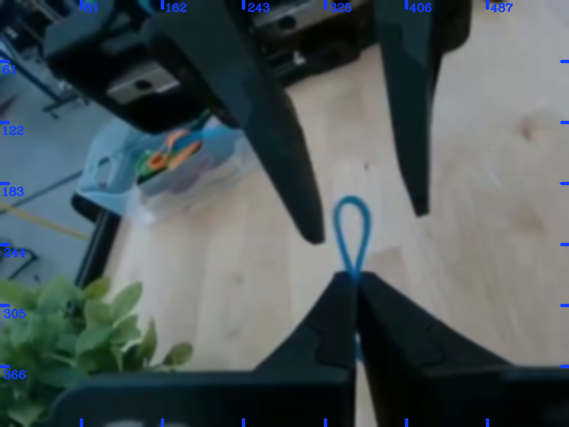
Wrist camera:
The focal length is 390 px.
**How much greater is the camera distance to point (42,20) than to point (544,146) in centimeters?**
338.6 cm

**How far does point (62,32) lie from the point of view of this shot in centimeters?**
13.4 cm

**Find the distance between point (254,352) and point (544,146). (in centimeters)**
26.3 cm

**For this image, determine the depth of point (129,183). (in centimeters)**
51.0 cm

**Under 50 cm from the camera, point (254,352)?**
Yes

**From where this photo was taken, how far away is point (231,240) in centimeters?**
38.1 cm

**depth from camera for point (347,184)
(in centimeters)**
34.1 cm

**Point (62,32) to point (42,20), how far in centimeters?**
442.4 cm

